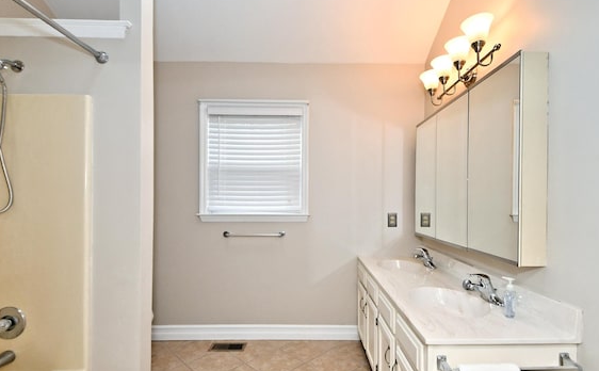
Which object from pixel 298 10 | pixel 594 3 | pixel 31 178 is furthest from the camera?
pixel 298 10

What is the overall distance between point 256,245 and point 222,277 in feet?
1.39

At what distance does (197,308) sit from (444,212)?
219cm

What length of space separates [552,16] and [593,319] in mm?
1271

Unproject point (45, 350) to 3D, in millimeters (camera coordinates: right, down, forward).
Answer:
(-1306, 846, 1369)

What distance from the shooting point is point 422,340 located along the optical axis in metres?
1.13

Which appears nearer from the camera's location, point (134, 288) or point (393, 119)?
point (134, 288)

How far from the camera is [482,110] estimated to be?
5.43 ft

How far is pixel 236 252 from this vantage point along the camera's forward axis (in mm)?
2516

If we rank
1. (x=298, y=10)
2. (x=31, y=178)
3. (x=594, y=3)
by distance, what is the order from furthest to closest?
(x=298, y=10) → (x=31, y=178) → (x=594, y=3)

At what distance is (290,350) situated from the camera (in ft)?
7.60

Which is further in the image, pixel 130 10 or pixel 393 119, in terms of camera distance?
pixel 393 119

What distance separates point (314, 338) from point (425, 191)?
1.59 m

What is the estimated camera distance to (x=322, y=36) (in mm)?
2431

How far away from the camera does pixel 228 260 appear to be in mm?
2512

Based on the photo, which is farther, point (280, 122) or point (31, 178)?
point (280, 122)

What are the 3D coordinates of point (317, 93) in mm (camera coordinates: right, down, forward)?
(152, -827, 2593)

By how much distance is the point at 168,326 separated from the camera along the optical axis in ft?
8.05

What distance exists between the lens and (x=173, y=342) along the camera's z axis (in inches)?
94.6

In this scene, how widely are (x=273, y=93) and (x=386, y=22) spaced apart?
1.07 m

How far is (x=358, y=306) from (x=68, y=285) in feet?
6.83

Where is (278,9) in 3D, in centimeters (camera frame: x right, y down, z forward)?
(-17, -138, 227)

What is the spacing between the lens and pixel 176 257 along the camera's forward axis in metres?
2.48
